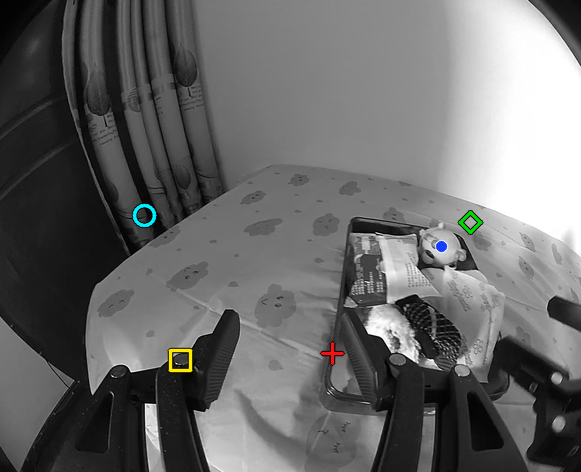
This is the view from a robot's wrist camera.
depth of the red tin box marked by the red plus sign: 6.0 inches
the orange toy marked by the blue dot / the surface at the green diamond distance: 10.9 inches
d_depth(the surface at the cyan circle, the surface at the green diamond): 8.9 inches
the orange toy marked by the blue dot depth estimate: 8.2 inches
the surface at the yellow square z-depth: 2.7 inches
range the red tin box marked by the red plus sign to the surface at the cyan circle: 26.5 inches
